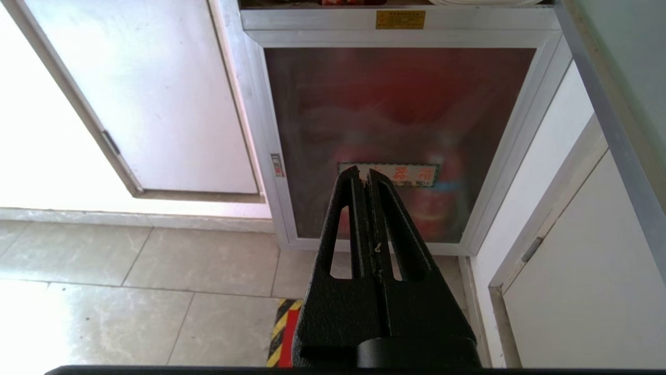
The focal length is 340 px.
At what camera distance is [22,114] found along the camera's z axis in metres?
1.13

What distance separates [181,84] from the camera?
3.373 feet

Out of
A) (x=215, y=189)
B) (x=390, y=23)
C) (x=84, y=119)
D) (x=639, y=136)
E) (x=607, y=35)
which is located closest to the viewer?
(x=639, y=136)

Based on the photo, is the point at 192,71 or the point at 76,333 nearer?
the point at 192,71

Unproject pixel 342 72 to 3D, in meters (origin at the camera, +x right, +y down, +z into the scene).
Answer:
(0.017, -0.250, 0.730)

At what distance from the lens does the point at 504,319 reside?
95.1 centimetres

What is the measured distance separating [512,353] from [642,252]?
525 millimetres

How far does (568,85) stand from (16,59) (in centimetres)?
143.9

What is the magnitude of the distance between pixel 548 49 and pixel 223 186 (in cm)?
113.2

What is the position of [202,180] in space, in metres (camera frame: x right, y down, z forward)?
(-0.518, -0.030, 1.326)

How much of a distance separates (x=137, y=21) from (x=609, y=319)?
49.13 inches

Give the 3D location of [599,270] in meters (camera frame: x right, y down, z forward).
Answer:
(0.468, 0.145, 0.592)

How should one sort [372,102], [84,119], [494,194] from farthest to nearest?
[84,119]
[494,194]
[372,102]

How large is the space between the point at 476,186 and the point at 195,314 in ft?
3.45

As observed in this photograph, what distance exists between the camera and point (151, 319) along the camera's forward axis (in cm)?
121.6

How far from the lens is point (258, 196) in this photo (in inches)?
53.37

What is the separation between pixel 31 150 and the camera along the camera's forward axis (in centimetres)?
124.1

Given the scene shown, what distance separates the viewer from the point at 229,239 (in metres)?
1.45

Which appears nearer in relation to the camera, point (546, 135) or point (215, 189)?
point (546, 135)

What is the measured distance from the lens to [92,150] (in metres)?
1.22

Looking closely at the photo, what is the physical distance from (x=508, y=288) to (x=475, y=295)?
21.1 cm

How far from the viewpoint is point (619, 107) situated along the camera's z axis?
36.2 centimetres
